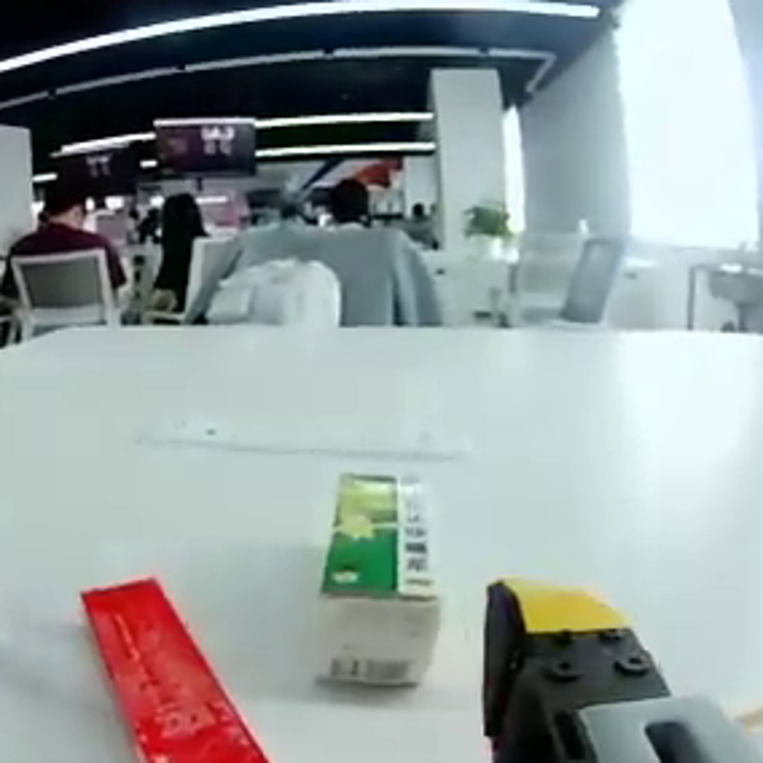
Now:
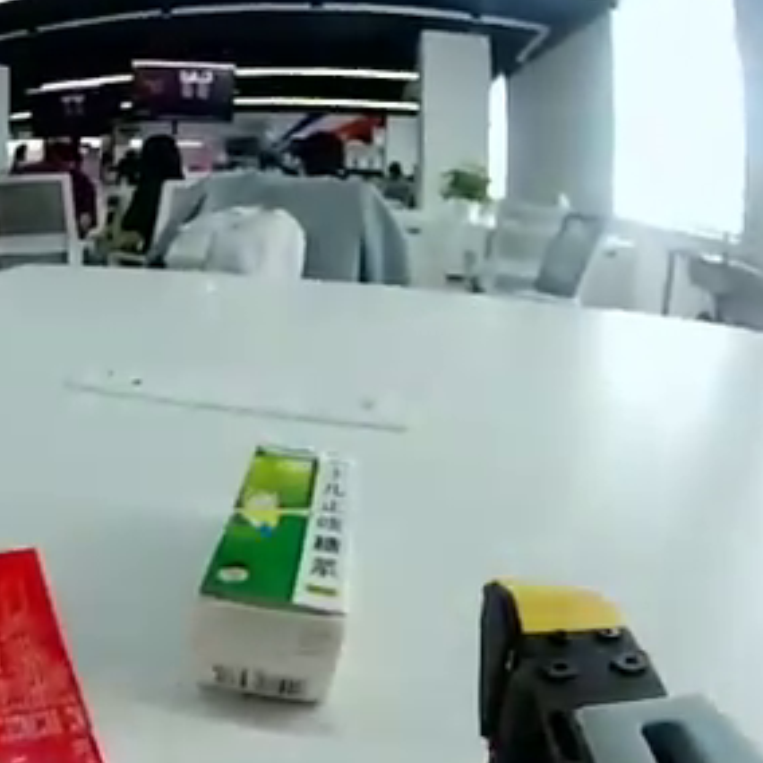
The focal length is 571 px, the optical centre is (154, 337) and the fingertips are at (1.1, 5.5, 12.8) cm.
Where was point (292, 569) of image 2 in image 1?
[392, 568]
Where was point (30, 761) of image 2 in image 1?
[191, 749]
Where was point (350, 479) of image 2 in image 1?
[423, 498]
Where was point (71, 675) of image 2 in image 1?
[212, 677]
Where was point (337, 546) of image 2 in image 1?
[424, 550]
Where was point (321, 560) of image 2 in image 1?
[414, 560]
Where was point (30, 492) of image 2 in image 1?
[132, 531]
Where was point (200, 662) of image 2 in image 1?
[321, 656]
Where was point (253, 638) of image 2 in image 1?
[368, 627]
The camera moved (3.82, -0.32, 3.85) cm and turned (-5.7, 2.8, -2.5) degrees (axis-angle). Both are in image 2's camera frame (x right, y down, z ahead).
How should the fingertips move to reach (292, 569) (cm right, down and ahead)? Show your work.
Same point in image 1: (392, 568)
Lens distortion: too large to triangulate
Estimated depth ~ 18.6 cm
Right of the camera ~ 4.9 cm
Down from the camera ~ 8.2 cm
Offset = (right, down, depth) - fingertips = (4.9, 8.2, 18.6) - (1.1, 5.5, 12.8) = (3.8, 2.7, 5.8) cm
Between the fingers? no
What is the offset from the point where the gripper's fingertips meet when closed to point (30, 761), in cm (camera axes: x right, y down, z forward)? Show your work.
Same point in image 1: (191, 749)
Lens distortion: too large to triangulate
Estimated depth ~ 13.4 cm
Right of the camera ~ -3.7 cm
Down from the camera ~ 12.8 cm
Offset = (right, down, depth) - fingertips = (-3.7, 12.8, 13.4) - (1.1, 5.5, 12.8) = (-4.8, 7.3, 0.6) cm
Between the fingers? no
